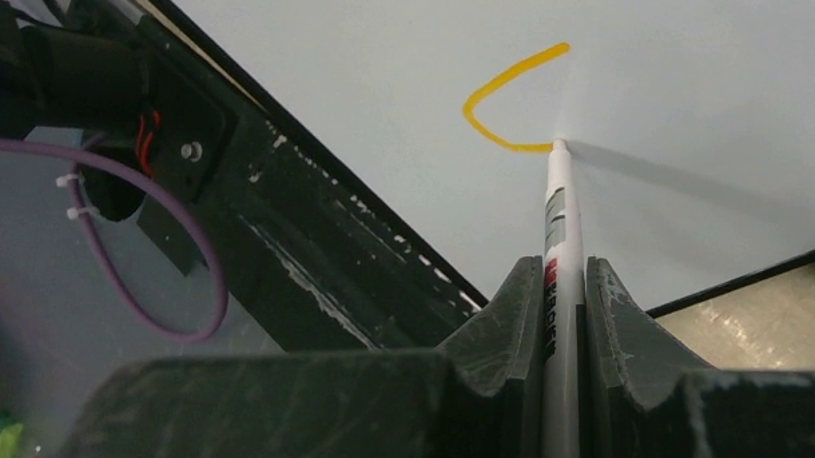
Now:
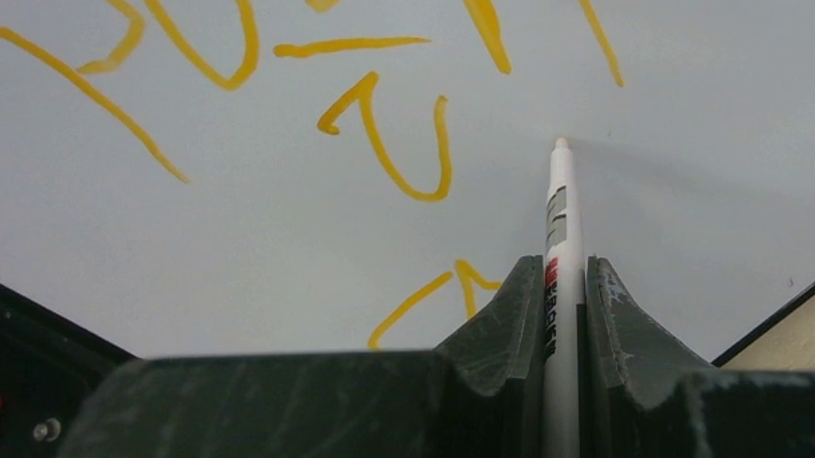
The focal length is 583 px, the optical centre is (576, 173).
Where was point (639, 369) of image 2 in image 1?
on the gripper
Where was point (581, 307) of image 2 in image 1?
on the gripper
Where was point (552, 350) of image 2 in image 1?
on the gripper
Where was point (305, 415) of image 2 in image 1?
on the gripper
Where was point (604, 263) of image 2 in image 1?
on the gripper
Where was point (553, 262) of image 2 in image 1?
on the gripper
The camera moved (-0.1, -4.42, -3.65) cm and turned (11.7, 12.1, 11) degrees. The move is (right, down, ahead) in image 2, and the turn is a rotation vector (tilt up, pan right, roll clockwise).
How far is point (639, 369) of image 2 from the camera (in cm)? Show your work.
Same point in image 1: it moves with the camera, so can't triangulate
Estimated depth: about 7.8 cm
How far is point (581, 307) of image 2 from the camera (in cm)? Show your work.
Same point in image 1: it moves with the camera, so can't triangulate
Estimated depth: about 10.5 cm
